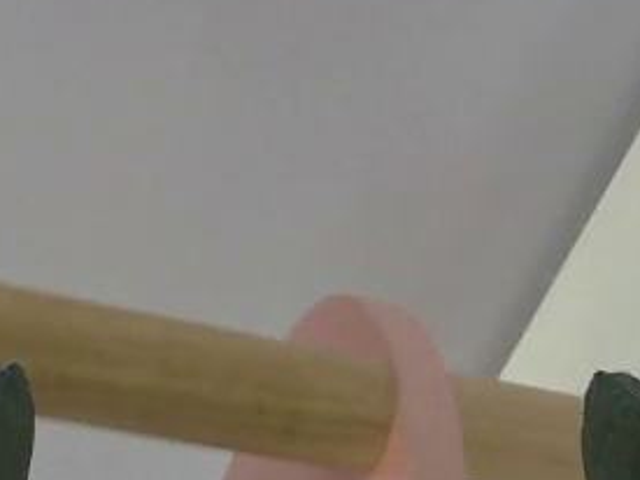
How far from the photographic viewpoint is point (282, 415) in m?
0.253

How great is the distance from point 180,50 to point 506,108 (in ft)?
0.564

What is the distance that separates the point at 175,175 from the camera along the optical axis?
0.523 meters

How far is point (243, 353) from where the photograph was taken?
0.838 ft

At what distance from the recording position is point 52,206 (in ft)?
1.701

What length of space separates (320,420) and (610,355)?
11.58 inches

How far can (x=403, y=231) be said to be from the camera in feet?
1.856

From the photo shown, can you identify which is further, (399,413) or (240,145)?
(240,145)

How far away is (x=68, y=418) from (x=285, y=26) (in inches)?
11.34

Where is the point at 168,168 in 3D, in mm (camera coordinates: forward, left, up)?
(520, 77, 36)

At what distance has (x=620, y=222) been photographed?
52.9 cm

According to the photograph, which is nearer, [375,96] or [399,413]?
[399,413]

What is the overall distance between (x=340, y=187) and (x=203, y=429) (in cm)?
30.5

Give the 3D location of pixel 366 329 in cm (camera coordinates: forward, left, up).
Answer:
(28.5, -1.3, -2.5)

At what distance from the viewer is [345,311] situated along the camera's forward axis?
0.998 ft

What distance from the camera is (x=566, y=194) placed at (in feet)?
1.858

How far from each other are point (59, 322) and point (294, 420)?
0.206ft

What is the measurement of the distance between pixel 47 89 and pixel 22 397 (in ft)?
1.187

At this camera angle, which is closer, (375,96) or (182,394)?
(182,394)

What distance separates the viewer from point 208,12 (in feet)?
1.564

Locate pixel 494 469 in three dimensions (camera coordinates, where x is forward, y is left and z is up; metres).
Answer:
(0.267, -0.046, -0.061)
